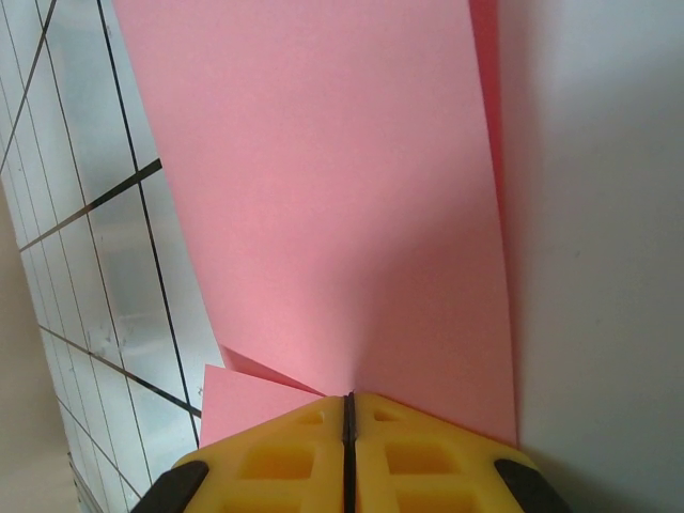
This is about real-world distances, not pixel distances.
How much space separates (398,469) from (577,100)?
0.203 feet

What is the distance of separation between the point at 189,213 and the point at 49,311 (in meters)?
0.416

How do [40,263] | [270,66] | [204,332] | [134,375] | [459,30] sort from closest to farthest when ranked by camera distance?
[459,30]
[270,66]
[204,332]
[134,375]
[40,263]

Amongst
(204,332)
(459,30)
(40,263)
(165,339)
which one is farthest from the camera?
(40,263)

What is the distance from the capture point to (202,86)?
0.360 ft

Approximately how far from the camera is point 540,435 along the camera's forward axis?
65 millimetres

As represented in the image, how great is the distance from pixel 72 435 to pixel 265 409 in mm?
550

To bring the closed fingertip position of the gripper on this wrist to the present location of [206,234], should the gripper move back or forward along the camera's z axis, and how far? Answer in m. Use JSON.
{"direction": "forward", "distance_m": 0.034}

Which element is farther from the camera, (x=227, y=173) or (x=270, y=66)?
(x=227, y=173)

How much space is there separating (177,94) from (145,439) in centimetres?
21.5

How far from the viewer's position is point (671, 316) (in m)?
0.050

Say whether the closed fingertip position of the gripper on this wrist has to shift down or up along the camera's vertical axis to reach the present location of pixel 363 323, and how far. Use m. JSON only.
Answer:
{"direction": "up", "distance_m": 0.022}

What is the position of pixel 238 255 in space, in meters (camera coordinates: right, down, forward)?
(-0.028, -0.001, 0.115)

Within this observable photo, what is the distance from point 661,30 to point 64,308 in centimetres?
43.7

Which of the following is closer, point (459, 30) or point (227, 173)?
point (459, 30)

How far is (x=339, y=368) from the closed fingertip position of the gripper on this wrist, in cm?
1.1

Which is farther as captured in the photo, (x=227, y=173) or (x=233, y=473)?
(x=227, y=173)

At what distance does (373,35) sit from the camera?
6.8 centimetres

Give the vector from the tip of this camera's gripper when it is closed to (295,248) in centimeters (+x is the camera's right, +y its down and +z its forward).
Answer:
(-1.3, -3.7, 0.3)

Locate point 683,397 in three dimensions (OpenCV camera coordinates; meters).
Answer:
(0.041, 0.016, 0.051)

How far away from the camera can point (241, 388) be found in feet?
0.408

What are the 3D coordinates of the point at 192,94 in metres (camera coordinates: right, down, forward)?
(-0.041, -0.045, 0.115)

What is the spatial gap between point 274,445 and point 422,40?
6.8 cm

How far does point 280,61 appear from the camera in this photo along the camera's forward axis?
8.5 cm

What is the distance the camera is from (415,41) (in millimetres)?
63

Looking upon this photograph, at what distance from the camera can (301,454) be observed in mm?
70

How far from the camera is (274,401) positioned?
0.374ft
